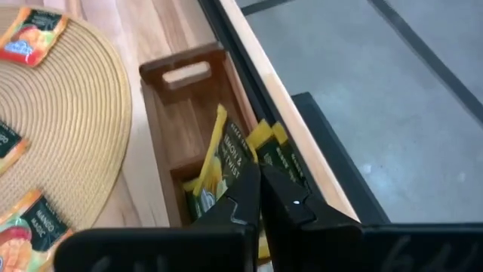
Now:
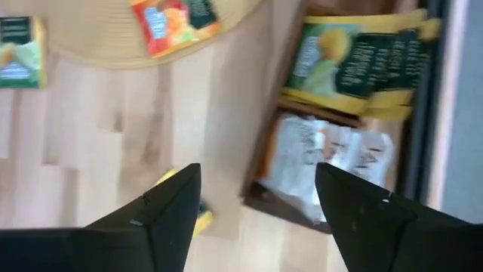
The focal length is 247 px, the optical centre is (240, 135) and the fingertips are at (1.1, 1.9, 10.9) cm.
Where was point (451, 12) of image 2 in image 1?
[279, 110]
